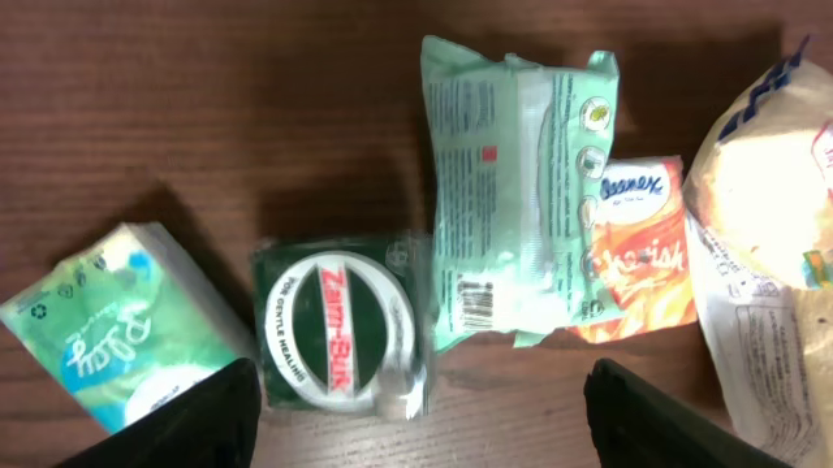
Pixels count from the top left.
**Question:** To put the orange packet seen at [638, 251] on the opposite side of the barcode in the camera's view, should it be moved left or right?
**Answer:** left

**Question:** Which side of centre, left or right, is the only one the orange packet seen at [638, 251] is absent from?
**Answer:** left

